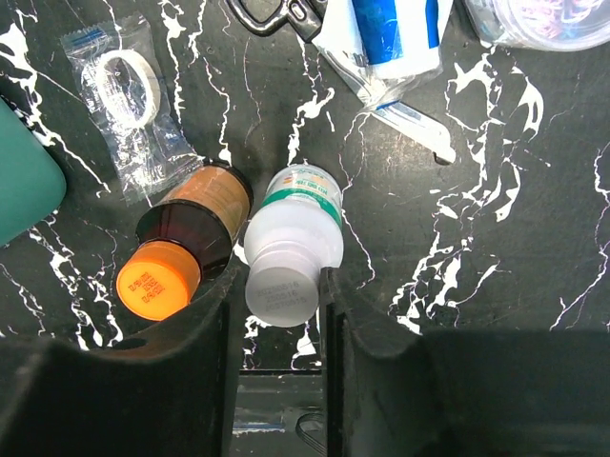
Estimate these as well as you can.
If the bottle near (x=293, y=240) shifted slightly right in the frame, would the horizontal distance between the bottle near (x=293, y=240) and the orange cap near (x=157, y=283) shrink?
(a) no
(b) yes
(a) no
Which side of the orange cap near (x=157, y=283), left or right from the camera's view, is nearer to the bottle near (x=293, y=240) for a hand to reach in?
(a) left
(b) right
(b) right
